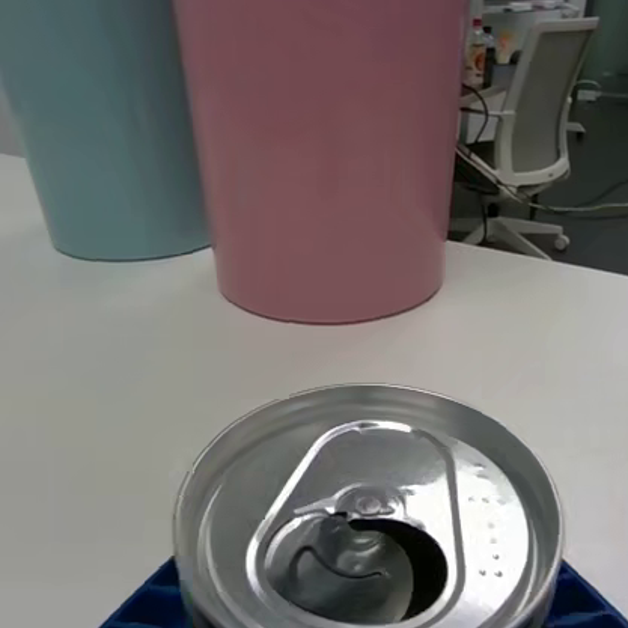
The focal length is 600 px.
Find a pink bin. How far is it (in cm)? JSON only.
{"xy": [323, 54], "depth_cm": 26.4}
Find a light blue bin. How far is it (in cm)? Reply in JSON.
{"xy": [91, 71], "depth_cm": 35.3}
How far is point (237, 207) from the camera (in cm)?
31.8
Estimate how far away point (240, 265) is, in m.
0.339
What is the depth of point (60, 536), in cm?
20.6
